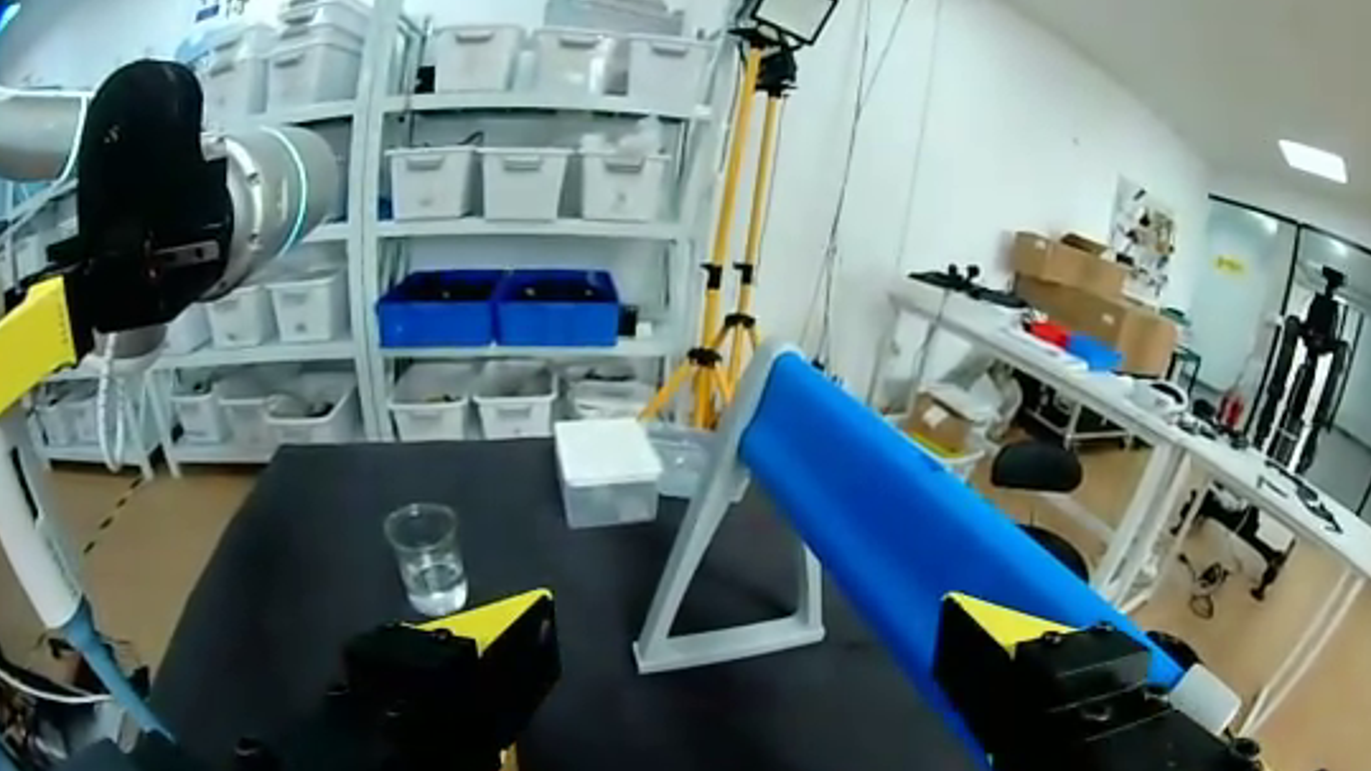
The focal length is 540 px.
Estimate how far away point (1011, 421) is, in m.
3.062
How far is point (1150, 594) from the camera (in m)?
1.618
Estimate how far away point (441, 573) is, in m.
0.381
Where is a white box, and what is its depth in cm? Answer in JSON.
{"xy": [606, 459], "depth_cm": 56.5}
